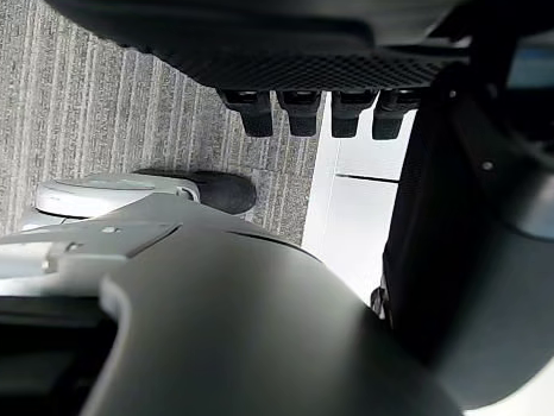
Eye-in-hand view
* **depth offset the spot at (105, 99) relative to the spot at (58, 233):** 42.7 centimetres
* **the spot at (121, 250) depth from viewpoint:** 9.1 centimetres
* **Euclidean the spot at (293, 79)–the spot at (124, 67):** 52.9 centimetres
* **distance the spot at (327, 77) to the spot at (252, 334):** 5.6 centimetres
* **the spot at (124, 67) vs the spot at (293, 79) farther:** the spot at (124, 67)
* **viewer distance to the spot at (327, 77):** 7.9 centimetres
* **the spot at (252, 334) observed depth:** 5.9 centimetres
